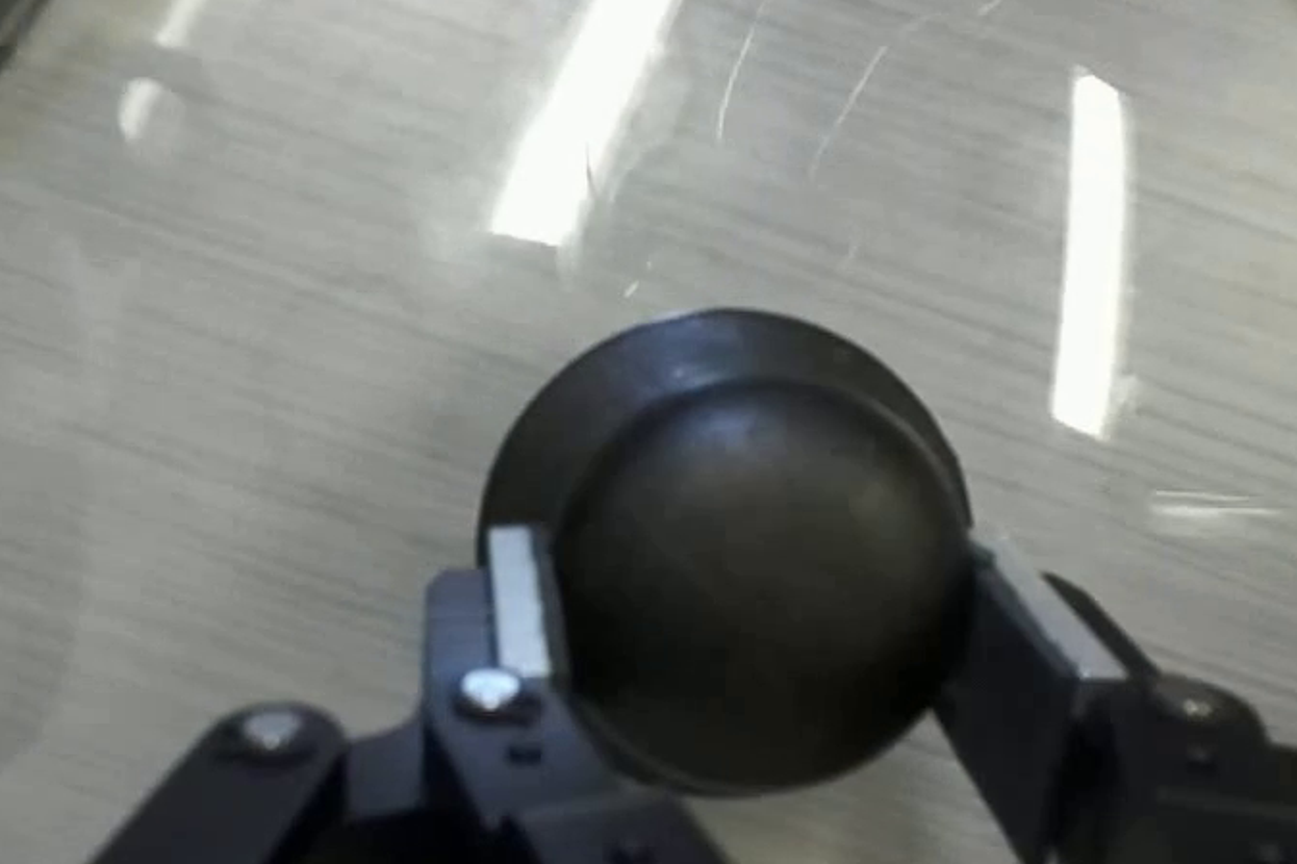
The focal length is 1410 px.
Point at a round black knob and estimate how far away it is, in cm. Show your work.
Location: (732, 468)
Edge pixels: (634, 329), (858, 763)
Size in the image = sqrt((858 - 634)^2 + (763 - 329)^2) = 488 px
Actual size ≈ 5.7 cm
Distance = focal length * actual size / size in the image = 1410 * 5.7 / 488 = 16.5 cm
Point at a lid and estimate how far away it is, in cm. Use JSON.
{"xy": [474, 64], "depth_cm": 21.0}
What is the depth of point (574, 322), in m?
0.211
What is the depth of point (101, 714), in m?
0.216
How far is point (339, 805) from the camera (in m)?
0.114
